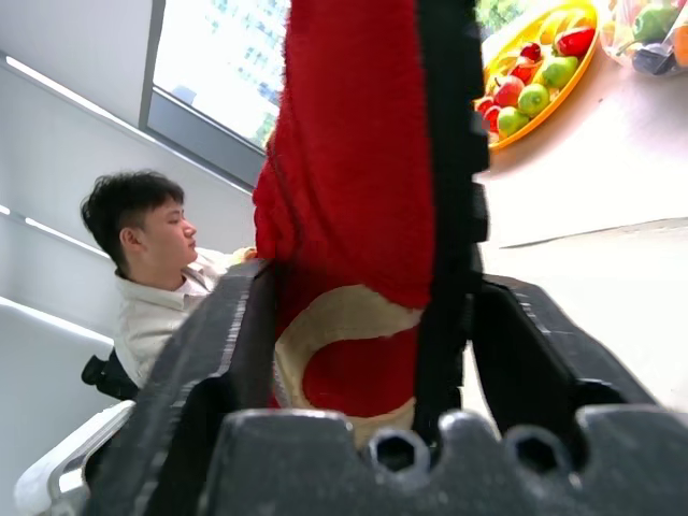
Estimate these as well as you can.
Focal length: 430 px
[INFO] farther from lens, pixel (646, 56) or the seated person at (152, 280): the seated person at (152, 280)
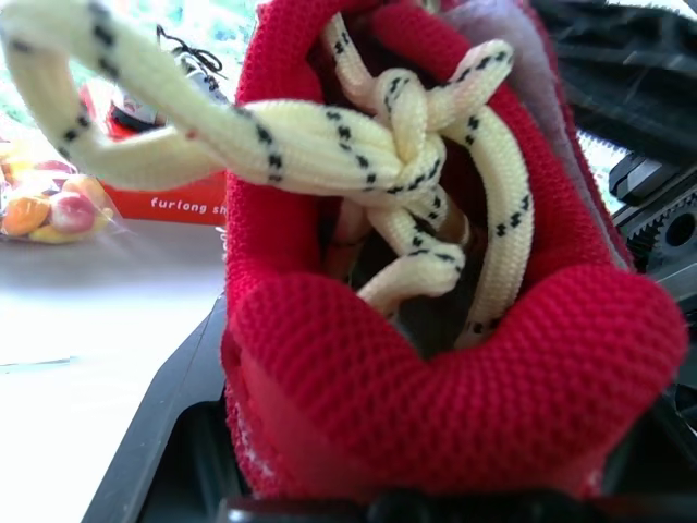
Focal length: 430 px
[INFO] farther from lens, pixel (191, 204) or pixel (539, 41): pixel (191, 204)
